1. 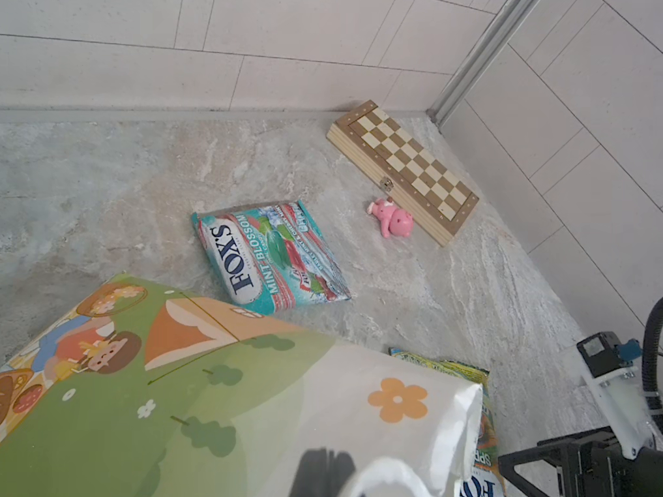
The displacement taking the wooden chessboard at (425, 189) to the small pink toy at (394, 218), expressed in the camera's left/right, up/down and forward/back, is 56mm left, 43mm down and 52mm back.
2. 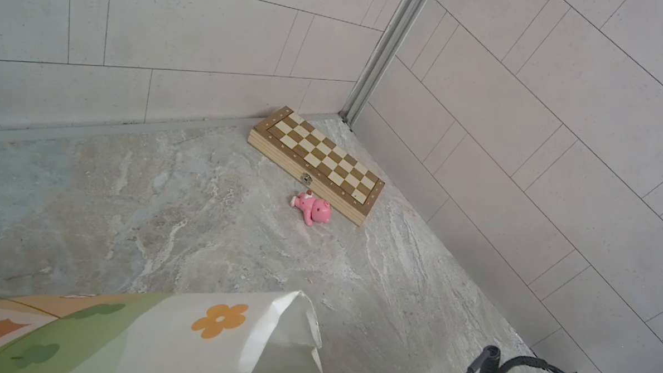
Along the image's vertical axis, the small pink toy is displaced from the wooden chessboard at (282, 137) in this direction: down.
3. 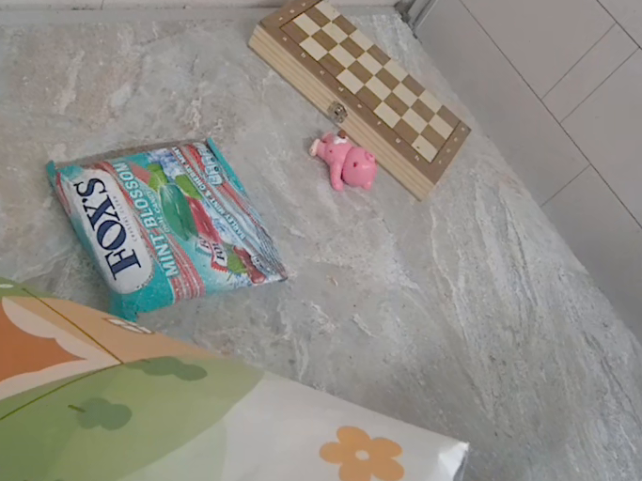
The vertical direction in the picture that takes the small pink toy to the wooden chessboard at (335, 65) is up.
